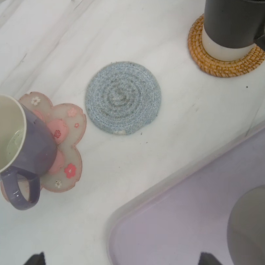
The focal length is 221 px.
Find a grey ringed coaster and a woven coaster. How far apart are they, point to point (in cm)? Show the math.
Grey ringed coaster: at (122, 96), depth: about 31.3 cm
Woven coaster: at (223, 63), depth: about 30.3 cm
Difference across the image: about 14.4 cm
Depth difference = 31.3 - 30.3 = 1.0 cm
Straight-line distance = sqrt(difference across the image^2 + depth difference^2) = sqrt(14.4^2 + 1.0^2) = 14.4 cm
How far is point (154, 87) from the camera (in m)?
0.31
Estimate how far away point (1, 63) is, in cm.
36.8
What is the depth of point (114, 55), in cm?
33.8
